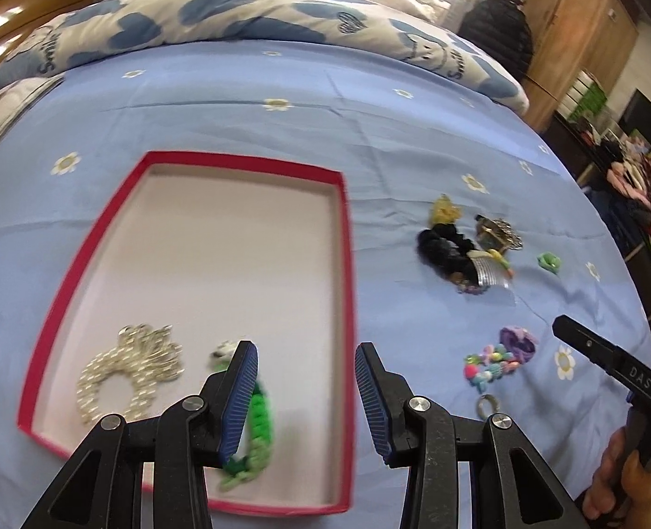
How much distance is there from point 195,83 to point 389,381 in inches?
20.92

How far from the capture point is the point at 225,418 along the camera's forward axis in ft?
0.230

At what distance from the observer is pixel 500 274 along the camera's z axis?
0.893ft

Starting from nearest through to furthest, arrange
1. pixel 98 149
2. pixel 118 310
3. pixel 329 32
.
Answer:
pixel 118 310 → pixel 98 149 → pixel 329 32

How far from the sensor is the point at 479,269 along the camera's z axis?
0.261m

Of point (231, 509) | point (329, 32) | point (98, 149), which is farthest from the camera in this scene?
point (329, 32)

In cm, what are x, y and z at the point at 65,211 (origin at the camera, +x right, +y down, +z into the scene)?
(-26.8, -6.0, 20.4)

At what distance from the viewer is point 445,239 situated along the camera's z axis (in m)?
0.286

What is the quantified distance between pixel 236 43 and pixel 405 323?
777 millimetres

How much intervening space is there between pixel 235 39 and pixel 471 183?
696 millimetres

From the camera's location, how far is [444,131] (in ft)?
1.612

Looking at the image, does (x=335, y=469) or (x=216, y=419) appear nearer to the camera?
(x=216, y=419)

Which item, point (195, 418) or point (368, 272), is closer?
point (195, 418)

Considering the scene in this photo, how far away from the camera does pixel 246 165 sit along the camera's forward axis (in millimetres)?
273

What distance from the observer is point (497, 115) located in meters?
0.741

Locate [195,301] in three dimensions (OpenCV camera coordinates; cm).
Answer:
(-9.4, 2.7, 19.3)

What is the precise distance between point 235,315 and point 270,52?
65.8cm

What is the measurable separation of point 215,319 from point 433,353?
0.172 meters

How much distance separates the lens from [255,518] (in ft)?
0.379

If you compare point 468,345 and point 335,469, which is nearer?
point 335,469

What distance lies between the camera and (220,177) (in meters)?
0.276

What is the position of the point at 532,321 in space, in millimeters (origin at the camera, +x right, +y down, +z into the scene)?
(244, 62, 267)

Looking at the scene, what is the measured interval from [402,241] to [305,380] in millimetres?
170
